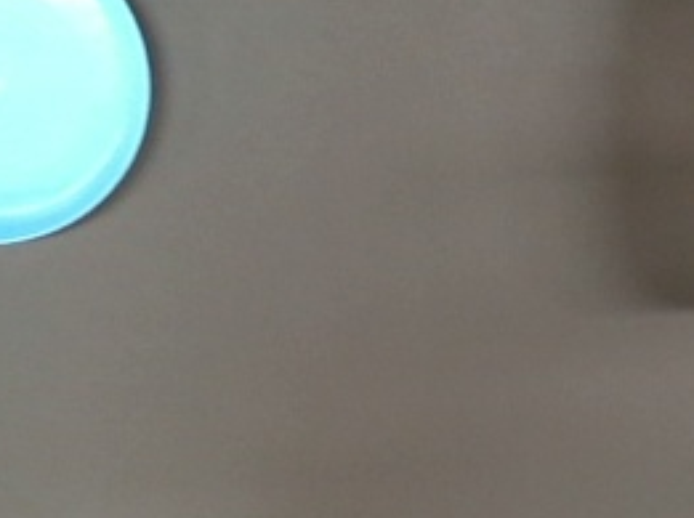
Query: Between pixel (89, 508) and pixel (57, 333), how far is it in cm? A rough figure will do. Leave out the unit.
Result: 12
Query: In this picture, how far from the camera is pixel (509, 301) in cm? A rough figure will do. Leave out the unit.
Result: 66
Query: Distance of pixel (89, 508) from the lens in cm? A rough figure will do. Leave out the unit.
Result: 68
